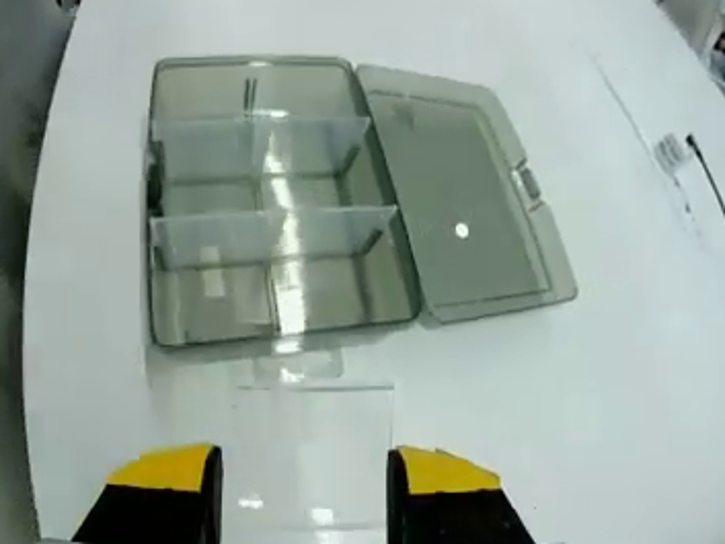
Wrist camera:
> what is distance of point (393, 23) to the camera
A. 67.1 cm B. 18.4 cm C. 35.1 cm
C
> what is distance of the white table at (571, 434) to the camera
A. 13.4 cm B. 24.8 cm C. 7.2 cm D. 46.2 cm
B
> what is distance of point (29, 501) to the camera
A. 14.9 cm B. 22.1 cm
A
> what is distance of point (350, 397) to the camera
A. 21.7 cm B. 12.0 cm
A
